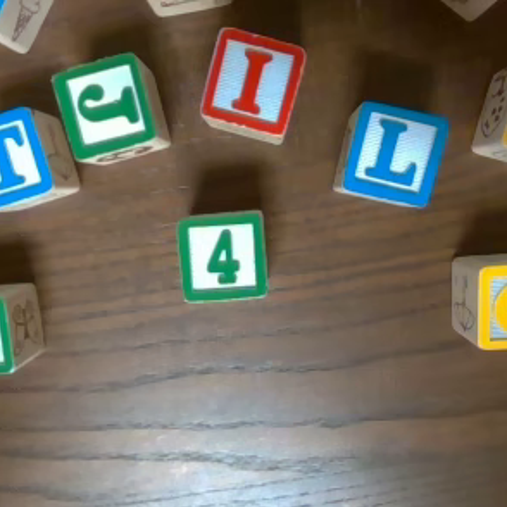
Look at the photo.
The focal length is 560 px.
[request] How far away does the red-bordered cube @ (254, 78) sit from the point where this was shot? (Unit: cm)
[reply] 18.5 cm
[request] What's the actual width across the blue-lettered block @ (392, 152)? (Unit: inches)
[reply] 1.3 in
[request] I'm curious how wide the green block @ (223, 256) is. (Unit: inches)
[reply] 1.2 in
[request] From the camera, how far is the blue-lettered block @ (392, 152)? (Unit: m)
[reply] 0.187 m
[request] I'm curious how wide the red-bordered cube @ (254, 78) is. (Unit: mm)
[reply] 30 mm
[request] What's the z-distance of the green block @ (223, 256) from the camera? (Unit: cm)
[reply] 19.8 cm
